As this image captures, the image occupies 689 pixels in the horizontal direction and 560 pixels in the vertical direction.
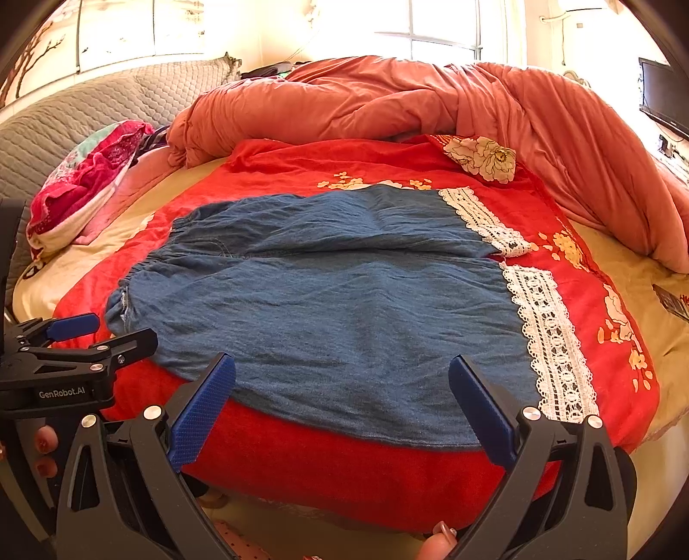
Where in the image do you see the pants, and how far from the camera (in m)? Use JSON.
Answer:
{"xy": [344, 309], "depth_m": 0.225}

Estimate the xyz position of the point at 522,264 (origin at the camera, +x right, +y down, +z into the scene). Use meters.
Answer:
(0.227, -0.024, 0.276)

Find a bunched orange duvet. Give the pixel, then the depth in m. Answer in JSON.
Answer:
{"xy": [409, 107], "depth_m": 0.496}

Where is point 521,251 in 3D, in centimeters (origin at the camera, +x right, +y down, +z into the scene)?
(23.2, -4.2, 28.4)

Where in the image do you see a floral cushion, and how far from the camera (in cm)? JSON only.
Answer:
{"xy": [482, 157], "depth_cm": 43.1}

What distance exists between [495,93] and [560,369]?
0.634 m

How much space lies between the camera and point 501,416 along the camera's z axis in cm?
6.5

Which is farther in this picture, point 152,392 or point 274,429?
point 152,392

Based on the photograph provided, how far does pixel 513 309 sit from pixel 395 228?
0.177m

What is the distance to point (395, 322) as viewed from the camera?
0.205 meters

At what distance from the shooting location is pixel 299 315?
0.222 meters

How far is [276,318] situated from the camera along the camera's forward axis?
22.0 cm

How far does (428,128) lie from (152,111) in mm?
1323

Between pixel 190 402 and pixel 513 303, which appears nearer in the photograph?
pixel 190 402

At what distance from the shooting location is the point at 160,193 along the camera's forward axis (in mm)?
616

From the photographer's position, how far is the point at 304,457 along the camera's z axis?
0.145 m

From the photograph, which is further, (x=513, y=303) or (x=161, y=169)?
(x=161, y=169)

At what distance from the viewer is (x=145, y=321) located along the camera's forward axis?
0.194 meters

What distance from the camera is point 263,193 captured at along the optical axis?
47.6 centimetres

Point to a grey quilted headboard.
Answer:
[87,103]

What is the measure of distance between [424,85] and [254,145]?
1.525ft
